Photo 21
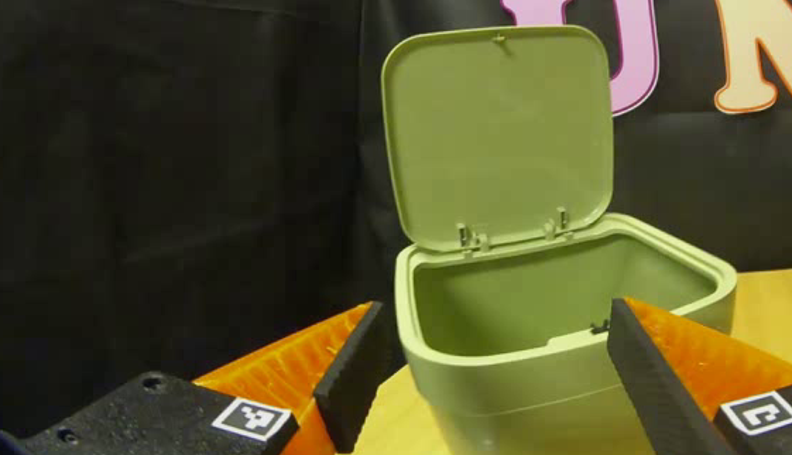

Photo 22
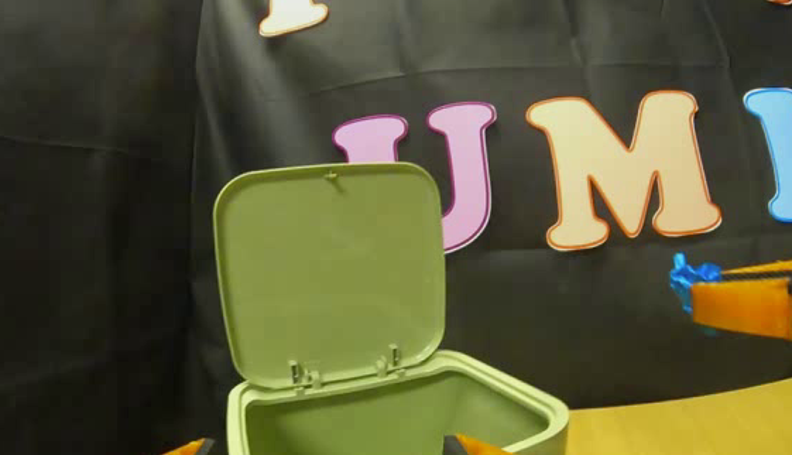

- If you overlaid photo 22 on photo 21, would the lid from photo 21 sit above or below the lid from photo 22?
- above
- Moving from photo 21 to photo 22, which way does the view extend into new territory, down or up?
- up
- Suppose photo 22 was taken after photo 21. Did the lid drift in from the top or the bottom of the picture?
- the top
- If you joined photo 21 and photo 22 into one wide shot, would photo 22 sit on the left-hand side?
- no
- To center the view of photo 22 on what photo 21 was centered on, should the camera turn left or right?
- left
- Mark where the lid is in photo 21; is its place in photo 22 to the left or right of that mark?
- left
